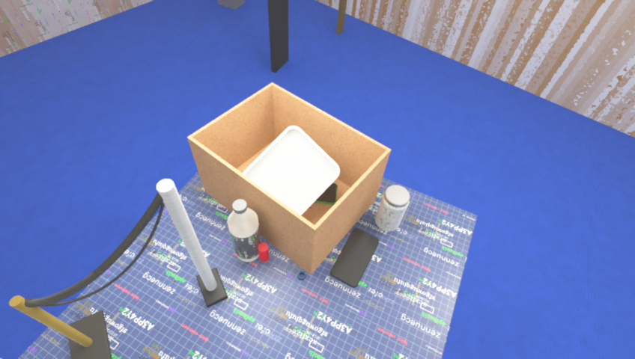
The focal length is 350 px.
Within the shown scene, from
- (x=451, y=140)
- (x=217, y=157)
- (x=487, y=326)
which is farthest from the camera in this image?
(x=451, y=140)

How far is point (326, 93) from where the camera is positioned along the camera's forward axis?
8.499ft

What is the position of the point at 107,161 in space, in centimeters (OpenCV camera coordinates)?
(-124.0, -10.8, 207.1)

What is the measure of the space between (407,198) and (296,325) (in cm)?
40.6

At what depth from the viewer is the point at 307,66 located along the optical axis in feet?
9.161

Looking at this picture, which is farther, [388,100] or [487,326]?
[388,100]

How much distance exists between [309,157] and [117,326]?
0.596 meters

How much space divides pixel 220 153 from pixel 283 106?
0.228 metres

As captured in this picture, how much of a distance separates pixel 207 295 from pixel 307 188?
0.360m

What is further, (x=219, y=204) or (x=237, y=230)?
(x=219, y=204)

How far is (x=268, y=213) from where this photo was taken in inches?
32.13

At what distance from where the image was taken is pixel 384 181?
108.7 cm

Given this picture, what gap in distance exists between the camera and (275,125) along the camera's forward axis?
3.663ft

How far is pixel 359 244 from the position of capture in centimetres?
93.5

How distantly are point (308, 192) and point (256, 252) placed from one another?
20.4 cm

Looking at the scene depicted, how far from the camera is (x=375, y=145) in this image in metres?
0.881

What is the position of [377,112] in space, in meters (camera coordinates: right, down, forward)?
(0.421, -0.474, 2.485)

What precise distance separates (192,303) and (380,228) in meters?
0.514

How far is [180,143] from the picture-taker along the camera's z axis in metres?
2.194

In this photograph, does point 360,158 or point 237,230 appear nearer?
point 237,230

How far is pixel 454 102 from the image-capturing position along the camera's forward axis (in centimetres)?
260.4

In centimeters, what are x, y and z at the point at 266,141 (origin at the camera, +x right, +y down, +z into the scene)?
(-16.4, -12.3, 113.8)

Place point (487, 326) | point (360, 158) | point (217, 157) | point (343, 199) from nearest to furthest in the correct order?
point (343, 199) < point (217, 157) < point (360, 158) < point (487, 326)
